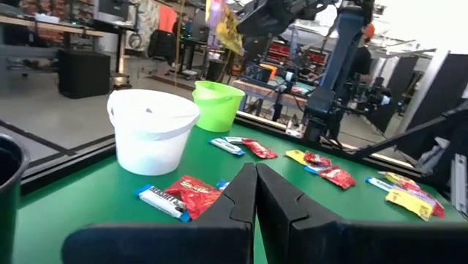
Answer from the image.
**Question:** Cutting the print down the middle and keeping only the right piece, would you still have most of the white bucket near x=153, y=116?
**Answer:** No.

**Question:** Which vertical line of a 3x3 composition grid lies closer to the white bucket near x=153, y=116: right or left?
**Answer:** Left.

